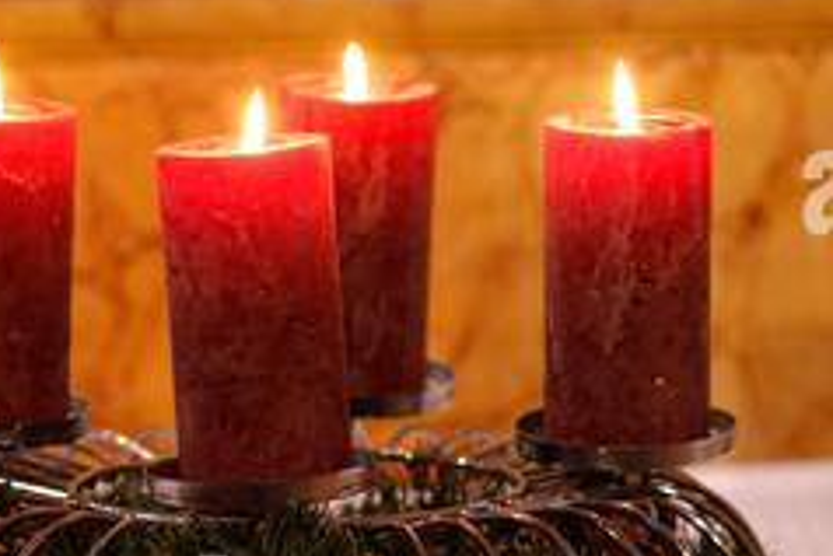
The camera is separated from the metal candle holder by 5.7 ft.
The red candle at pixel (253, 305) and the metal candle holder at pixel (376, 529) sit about 0.4 ft from each other.
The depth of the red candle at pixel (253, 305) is 5.4 ft.
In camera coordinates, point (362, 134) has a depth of 6.0 ft.
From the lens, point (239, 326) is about 5.4 ft away.
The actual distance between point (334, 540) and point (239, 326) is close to 0.3 ft.
